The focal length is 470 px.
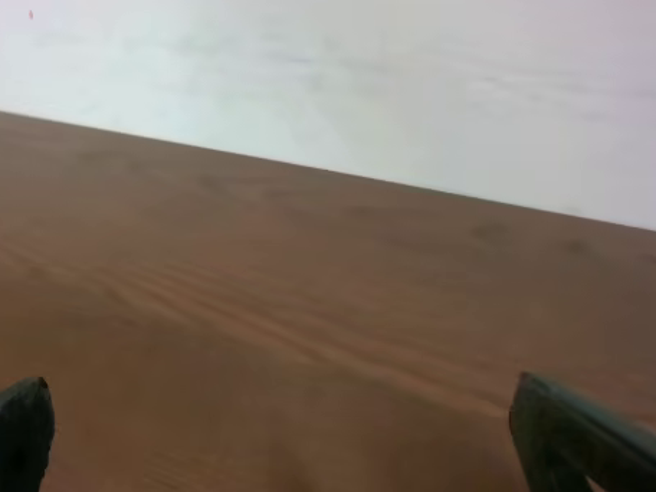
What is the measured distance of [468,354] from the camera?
0.355 meters

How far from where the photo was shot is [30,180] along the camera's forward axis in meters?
0.545

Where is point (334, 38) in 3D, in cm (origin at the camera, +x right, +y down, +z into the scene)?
(0.7, -24.6, 55.2)

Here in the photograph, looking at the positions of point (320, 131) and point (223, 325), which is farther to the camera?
point (320, 131)

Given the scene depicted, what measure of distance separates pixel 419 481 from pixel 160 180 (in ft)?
1.502

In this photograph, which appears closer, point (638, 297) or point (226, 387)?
point (226, 387)

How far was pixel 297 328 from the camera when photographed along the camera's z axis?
361 millimetres

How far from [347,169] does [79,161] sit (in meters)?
0.365

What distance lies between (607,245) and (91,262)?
0.521 meters

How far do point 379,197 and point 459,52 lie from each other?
181 millimetres

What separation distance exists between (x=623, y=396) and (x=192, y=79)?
1.930 ft

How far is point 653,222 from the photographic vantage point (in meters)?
0.556

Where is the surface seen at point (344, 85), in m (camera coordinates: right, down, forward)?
(0.019, -0.196, 0.575)

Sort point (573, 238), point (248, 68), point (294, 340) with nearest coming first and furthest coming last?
point (294, 340), point (573, 238), point (248, 68)

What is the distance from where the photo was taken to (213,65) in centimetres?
60.9

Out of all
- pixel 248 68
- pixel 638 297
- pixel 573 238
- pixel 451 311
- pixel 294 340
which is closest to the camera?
pixel 294 340

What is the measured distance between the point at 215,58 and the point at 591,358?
0.535 m

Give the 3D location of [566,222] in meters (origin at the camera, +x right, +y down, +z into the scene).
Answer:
(0.268, -0.027, 0.558)

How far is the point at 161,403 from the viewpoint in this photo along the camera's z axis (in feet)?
0.944

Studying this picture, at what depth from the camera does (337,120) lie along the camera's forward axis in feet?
1.968

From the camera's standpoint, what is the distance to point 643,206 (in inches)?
21.72

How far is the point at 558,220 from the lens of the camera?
1.839ft

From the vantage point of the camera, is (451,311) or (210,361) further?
(451,311)
